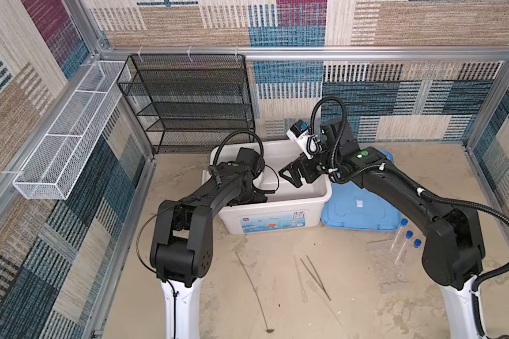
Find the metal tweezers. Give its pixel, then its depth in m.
(320, 284), 0.901 m
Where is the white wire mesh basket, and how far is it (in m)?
(54, 172), 0.711 m
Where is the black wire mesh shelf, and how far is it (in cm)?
(178, 99), 110.9 cm
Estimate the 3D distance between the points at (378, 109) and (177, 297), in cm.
89.0
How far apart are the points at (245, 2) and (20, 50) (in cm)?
51.2
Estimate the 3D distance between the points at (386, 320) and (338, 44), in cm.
77.2
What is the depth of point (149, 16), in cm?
89.6
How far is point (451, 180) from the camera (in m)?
1.150
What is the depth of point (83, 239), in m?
0.878
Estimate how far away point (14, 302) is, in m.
0.666
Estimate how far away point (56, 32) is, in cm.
80.7
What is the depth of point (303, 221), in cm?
97.3
